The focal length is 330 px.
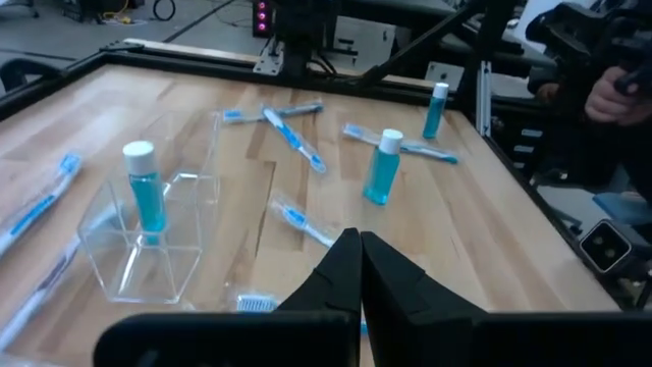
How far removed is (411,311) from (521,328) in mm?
26

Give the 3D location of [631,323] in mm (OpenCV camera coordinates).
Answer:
(33, 15, 35)

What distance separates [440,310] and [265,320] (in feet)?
0.12

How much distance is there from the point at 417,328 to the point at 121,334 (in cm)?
4.3

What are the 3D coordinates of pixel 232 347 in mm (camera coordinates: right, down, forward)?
(-11, 18, 36)

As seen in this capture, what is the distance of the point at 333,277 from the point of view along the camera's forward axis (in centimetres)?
7.3

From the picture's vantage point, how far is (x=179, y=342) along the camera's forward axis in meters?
0.04

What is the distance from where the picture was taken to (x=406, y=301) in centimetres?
6.3

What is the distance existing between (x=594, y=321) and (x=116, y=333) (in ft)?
0.17

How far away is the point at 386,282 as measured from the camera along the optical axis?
0.07 m

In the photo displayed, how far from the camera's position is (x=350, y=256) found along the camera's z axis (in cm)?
8.5

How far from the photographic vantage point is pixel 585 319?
3.5 centimetres

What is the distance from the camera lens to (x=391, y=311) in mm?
68

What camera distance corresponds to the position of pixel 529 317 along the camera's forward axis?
3.5cm

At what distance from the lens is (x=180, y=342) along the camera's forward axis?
0.118 ft

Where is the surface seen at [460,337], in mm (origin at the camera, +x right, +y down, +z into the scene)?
(16, 19, 40)
